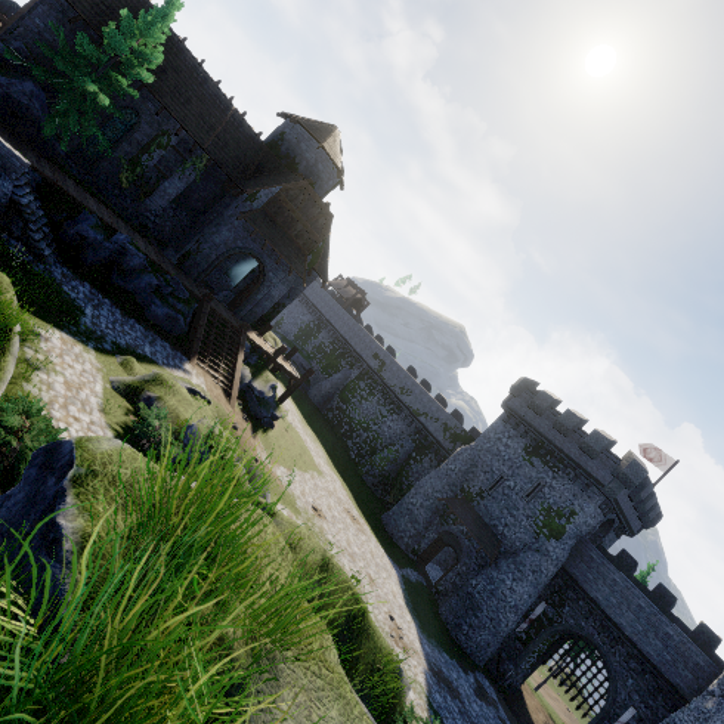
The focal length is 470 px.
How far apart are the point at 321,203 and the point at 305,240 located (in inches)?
101

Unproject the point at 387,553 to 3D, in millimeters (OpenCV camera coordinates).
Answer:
(1875, 13265, 34476)

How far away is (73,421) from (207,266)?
57.8 feet

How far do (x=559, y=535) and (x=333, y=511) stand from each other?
623 inches

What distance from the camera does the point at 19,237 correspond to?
1762 centimetres

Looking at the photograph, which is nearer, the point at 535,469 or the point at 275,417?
the point at 275,417

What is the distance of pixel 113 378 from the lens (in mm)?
15399

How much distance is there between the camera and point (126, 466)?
3191 millimetres

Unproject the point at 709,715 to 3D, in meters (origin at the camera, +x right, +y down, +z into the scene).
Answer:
(17.70, 17.80, 25.24)

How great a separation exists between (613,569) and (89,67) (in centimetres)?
4222

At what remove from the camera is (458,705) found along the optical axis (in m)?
24.8

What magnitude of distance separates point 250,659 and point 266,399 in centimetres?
2792

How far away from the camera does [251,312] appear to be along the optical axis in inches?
1212

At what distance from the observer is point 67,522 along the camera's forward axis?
260cm

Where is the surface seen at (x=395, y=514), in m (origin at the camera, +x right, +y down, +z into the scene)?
(2.76, 12.19, 39.48)

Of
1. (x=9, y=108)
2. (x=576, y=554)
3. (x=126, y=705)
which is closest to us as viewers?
(x=126, y=705)

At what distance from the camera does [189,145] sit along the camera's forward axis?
87.2 feet

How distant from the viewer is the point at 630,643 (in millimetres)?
30959

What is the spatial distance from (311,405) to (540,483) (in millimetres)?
25835

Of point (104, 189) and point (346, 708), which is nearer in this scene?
point (346, 708)

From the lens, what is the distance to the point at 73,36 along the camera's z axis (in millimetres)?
21786

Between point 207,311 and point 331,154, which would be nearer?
point 207,311

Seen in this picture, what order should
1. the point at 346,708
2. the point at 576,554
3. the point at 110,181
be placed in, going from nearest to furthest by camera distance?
the point at 346,708
the point at 110,181
the point at 576,554
